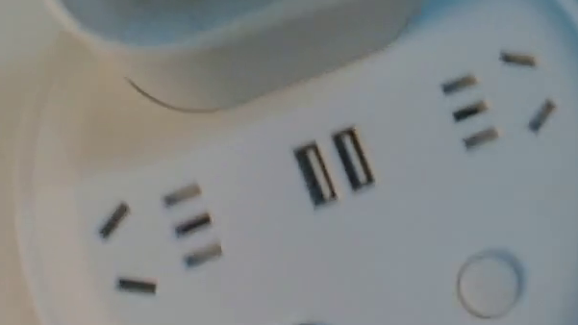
more distant of the spot at (129,209) / the spot at (13,69):
the spot at (13,69)
lens-to-plain round button distance:
0.19 m
